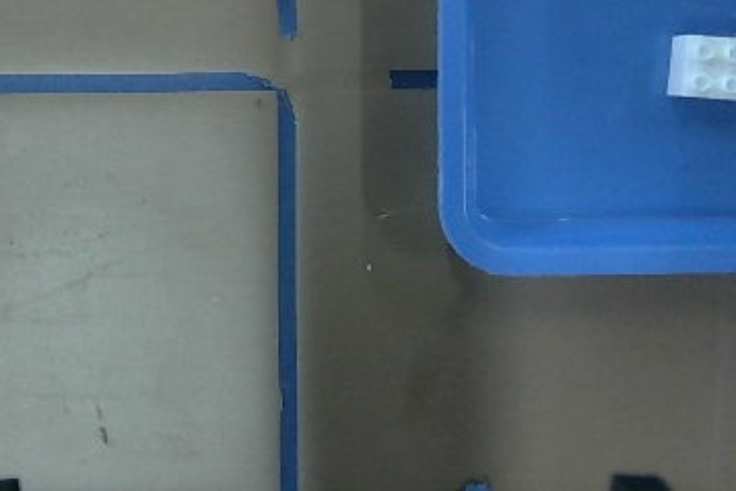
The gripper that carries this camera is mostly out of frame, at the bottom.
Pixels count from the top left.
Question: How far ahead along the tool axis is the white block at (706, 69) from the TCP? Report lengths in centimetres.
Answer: Still 34.4 centimetres.

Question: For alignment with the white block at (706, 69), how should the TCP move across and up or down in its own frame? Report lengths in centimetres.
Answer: Move the gripper 22.2 centimetres to the right and 5.8 centimetres up.

